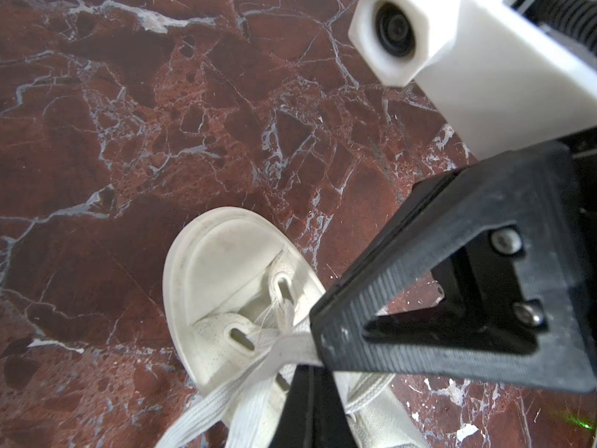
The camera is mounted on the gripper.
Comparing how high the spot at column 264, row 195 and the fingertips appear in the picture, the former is higher.
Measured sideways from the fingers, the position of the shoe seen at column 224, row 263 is 5 cm to the left.
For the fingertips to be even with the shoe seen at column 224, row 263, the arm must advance 6 cm.
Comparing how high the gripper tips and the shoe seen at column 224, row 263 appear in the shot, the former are lower.
